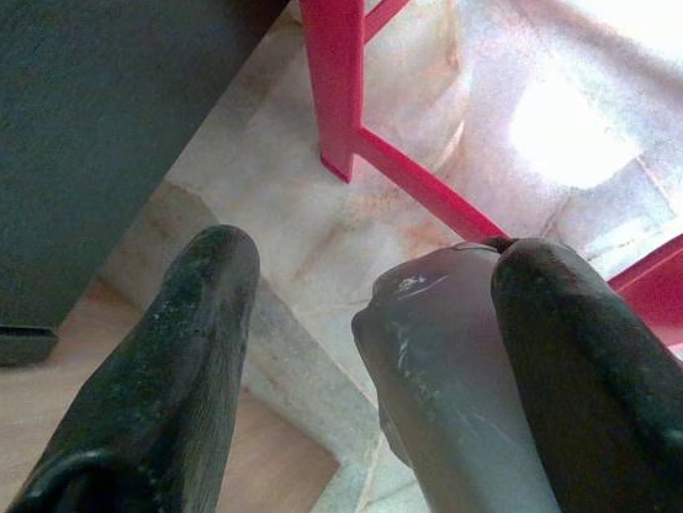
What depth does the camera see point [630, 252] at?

~51.8 centimetres

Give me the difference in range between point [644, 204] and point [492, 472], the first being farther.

~43.2 centimetres

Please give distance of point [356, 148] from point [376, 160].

~2.9 centimetres

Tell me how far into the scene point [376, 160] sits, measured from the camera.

~42.9 centimetres

